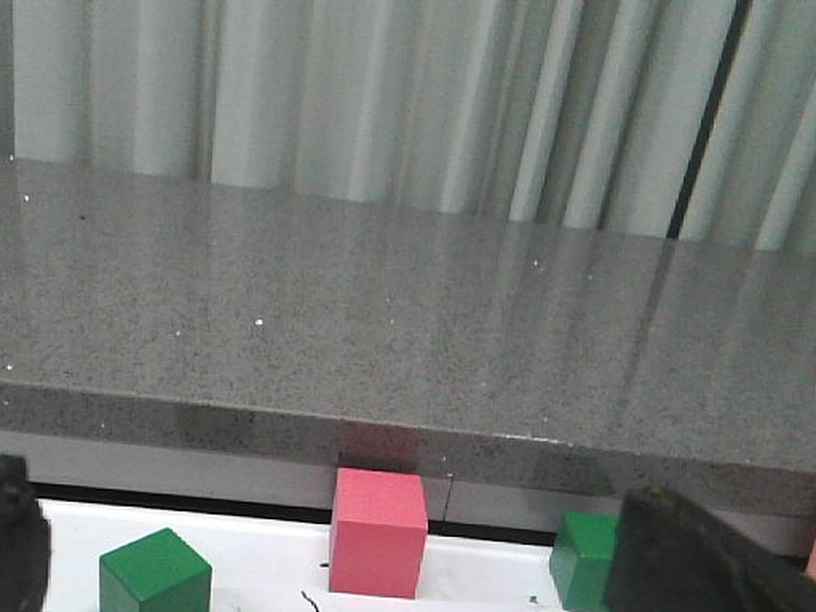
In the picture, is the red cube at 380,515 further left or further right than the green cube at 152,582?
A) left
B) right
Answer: B
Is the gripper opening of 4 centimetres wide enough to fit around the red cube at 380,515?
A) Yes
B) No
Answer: B
